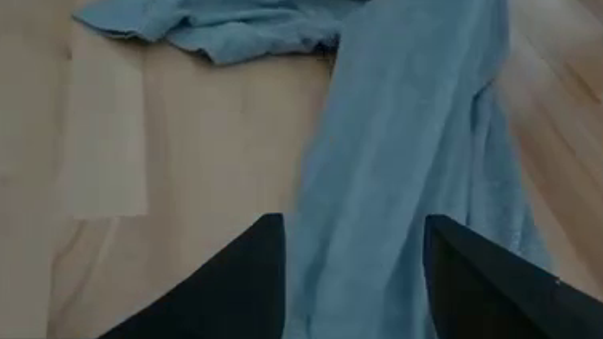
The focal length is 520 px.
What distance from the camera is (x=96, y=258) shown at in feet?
0.85

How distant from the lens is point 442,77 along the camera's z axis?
338 millimetres

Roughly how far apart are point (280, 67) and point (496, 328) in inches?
12.77

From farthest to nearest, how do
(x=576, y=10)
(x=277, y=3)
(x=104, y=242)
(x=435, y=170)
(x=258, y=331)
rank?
(x=576, y=10)
(x=277, y=3)
(x=435, y=170)
(x=104, y=242)
(x=258, y=331)

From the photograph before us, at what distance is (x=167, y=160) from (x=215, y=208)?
44mm

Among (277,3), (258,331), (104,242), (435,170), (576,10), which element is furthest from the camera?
(576,10)

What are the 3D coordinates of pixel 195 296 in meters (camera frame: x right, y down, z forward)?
(-0.014, 0.017, 0.070)

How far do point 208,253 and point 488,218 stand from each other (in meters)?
0.17

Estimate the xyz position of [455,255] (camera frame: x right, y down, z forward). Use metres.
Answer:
(0.025, 0.014, 0.086)

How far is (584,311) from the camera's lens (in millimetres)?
66

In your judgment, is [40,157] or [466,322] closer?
[466,322]

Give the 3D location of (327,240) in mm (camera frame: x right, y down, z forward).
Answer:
(14, 38, 280)

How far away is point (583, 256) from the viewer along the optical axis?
316mm

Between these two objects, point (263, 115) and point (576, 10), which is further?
point (576, 10)

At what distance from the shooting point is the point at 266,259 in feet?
0.28

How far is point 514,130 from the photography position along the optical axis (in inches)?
15.13

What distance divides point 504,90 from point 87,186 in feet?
1.04

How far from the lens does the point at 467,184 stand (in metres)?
0.33

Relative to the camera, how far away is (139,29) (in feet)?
1.21

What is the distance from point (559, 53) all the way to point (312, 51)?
0.778ft

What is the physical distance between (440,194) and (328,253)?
0.285 feet

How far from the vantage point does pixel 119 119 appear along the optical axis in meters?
0.32
